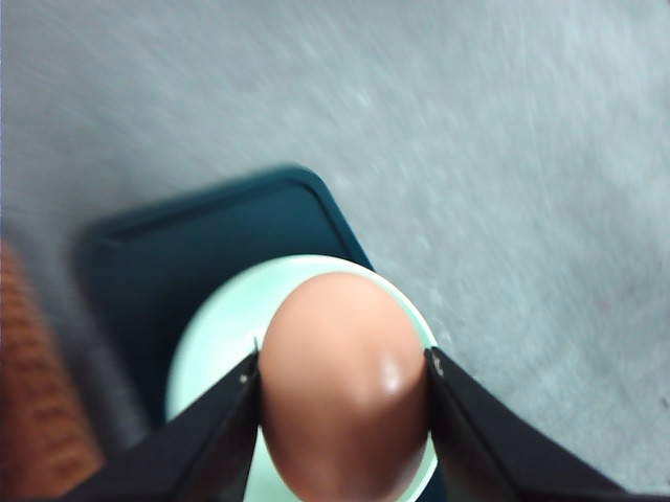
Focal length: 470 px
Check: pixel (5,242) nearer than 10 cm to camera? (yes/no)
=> No
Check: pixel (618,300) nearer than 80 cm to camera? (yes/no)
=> Yes
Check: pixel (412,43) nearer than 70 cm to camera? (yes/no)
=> Yes
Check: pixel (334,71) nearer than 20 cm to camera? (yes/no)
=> No
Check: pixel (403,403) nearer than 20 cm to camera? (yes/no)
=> Yes
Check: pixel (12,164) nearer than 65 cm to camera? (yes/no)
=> Yes
